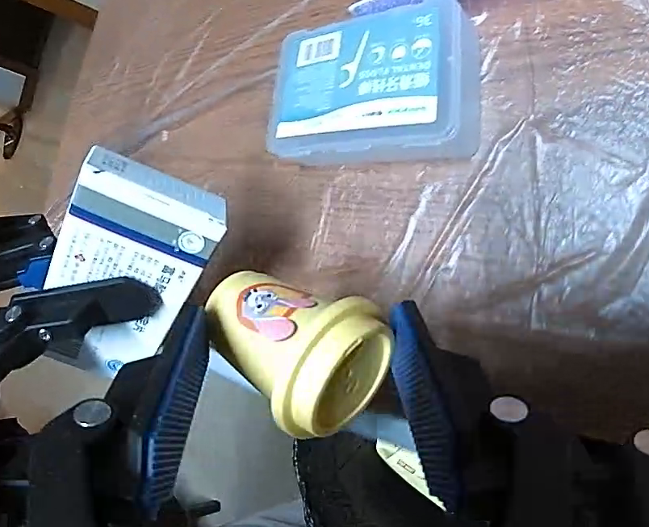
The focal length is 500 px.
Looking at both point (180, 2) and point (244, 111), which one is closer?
point (244, 111)

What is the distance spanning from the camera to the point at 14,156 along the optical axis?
2.87 metres

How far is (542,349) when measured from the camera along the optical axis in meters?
0.14

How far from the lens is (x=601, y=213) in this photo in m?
0.14

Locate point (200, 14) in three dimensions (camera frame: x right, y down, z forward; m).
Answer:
(-0.079, -0.157, 0.283)

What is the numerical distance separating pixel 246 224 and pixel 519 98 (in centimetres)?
13.4

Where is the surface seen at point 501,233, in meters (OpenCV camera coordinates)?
(0.059, -0.009, 0.158)

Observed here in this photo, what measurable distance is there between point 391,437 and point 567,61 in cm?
14.3

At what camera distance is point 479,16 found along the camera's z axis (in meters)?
0.17

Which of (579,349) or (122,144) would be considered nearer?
(579,349)

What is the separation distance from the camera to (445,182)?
172 mm

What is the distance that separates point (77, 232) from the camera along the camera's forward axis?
16.9 cm

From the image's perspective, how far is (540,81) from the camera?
0.15m

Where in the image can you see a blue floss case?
(378, 81)

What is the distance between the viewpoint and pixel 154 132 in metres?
0.29

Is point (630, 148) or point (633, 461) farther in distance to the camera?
point (630, 148)

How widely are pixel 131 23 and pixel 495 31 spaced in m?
0.30

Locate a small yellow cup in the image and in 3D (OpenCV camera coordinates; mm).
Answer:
[302,351], at (-5, 20, 110)

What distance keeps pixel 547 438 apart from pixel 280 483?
1.25 m
